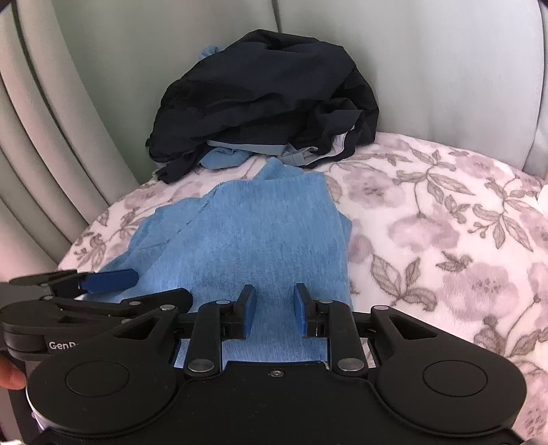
Q1. Find the depth of pixel (x=409, y=157). Answer in inches. Number only.
A1. 11.3

Q2. What is the depth value of pixel (x=457, y=324) (inches)? Number only.
A2. 5.5

Q3. whether pixel (x=166, y=328) is farther from the viewer than pixel (x=74, y=292)
A3. No

Q4. Measure the straight-line distance from pixel (x=166, y=328) to pixel (x=310, y=82). Answer in inches. Number only.
A4. 10.4

Q5. So which is further, pixel (x=181, y=99) or pixel (x=310, y=82)?
A5. pixel (x=181, y=99)

